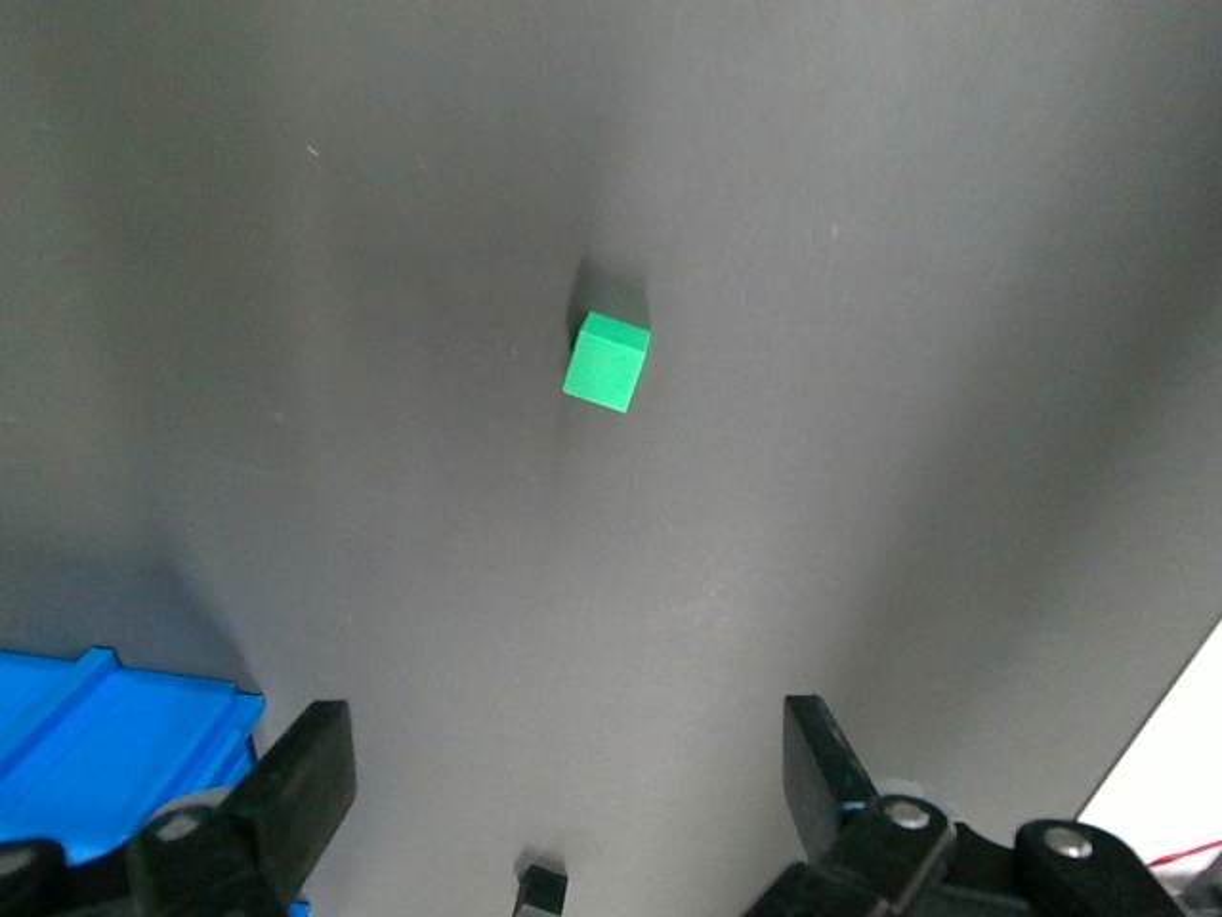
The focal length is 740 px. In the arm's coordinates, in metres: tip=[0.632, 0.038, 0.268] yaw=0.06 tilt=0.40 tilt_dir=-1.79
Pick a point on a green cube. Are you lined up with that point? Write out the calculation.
Green cube: at (608, 354)
Spot straight below the gripper: (652, 354)
Offset right in the picture ≈ -0.020 m
Offset up in the picture ≈ 0.010 m
Picture right, in the arm's axes = (cos(yaw), sin(yaw)) = (cos(0.06), sin(0.06)) = (0.998, 0.060)
Picture up, in the arm's axes = (-sin(yaw), cos(yaw)) = (-0.060, 0.998)
Move = offset right * picture right + offset up * picture up = -0.020 * (0.998, 0.060) + 0.010 * (-0.060, 0.998) = (-0.021, 0.009) m
Target = tip + move = (0.632, 0.038) + (-0.021, 0.009) = (0.611, 0.047) m
Distance to move = sqrt((-0.021)^2 + 0.009^2) = 0.023 m
Lined up (within 0.02 m)? 0.023 >= 0.02, so no
